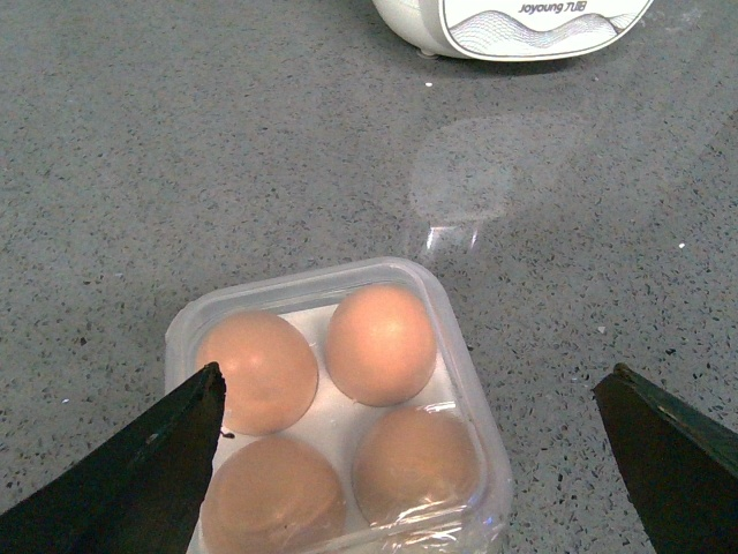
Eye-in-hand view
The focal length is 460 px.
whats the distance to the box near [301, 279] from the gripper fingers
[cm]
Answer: 6.5
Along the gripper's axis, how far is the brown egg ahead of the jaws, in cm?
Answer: 4.3
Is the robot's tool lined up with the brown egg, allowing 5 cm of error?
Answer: Yes
